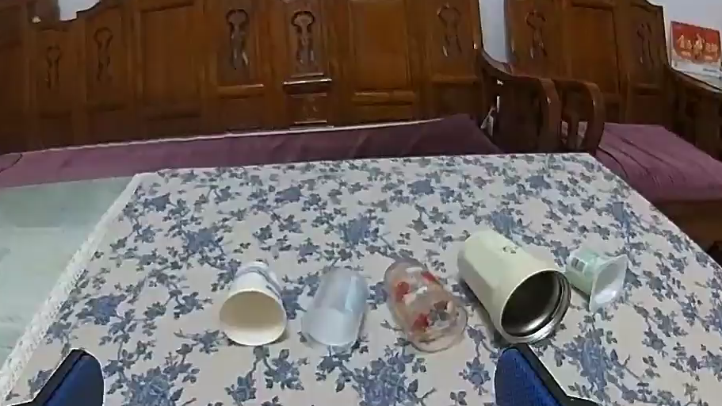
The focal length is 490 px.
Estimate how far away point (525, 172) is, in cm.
88.1
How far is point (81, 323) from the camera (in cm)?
55.3
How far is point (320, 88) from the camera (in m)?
1.57
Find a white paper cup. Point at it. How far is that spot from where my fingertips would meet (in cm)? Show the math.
Where the fingertips would meet: at (298, 340), depth ≈ 13.1 cm
White paper cup: at (254, 317), depth ≈ 50.5 cm
Ahead = object depth − fingertip depth = 50.5 − 13.1 = 37.4 cm
Right of the fingertips ≈ -4.8 cm
Down from the fingertips ≈ 7.5 cm
Distance = √(ahead² + right² + down²) = √(37.4² + (-4.8)² + 7.5²) = 38.4 cm
